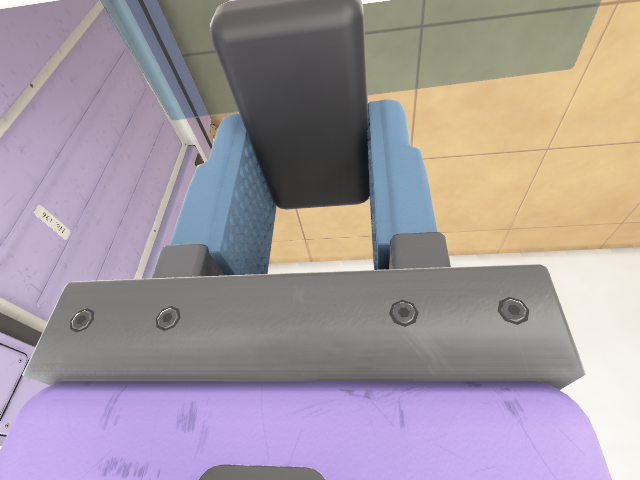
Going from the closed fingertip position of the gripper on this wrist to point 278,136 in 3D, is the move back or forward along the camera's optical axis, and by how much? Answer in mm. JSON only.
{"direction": "back", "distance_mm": 23}

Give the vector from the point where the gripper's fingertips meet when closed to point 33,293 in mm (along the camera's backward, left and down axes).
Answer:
(-393, 405, 106)

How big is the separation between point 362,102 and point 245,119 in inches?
1.27

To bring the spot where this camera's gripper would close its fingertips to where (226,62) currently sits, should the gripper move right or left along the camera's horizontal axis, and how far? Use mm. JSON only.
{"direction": "left", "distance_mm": 21}

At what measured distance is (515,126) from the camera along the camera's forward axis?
1160 mm

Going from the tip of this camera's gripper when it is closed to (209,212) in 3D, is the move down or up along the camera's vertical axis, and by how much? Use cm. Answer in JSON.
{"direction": "down", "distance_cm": 2.3}

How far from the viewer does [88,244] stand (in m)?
0.628

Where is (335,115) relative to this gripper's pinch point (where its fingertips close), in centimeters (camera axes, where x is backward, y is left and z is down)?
(2.9, -0.5, -0.3)

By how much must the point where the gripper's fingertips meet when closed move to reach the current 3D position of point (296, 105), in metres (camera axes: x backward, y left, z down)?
(0.031, 0.005, -0.005)

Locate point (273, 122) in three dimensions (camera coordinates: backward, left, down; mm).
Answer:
(-101, 13, -32)

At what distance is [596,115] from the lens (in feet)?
3.668

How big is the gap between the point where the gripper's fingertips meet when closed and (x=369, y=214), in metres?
1.433

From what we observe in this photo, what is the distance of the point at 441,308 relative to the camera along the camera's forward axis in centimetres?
6.3

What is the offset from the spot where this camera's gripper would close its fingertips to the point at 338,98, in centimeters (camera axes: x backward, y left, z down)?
(3.4, -0.6, -0.6)

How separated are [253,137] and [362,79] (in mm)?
35

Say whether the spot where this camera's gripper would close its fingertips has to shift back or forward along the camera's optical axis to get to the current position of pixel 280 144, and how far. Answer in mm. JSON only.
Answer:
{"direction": "back", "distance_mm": 20}

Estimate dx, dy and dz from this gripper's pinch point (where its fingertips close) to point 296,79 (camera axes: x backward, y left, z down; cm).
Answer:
(3.8, 0.5, -0.9)

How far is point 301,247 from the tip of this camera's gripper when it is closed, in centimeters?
164.2

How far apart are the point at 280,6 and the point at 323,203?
63 mm

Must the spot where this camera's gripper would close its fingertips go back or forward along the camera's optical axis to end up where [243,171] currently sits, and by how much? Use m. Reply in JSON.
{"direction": "back", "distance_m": 0.025}
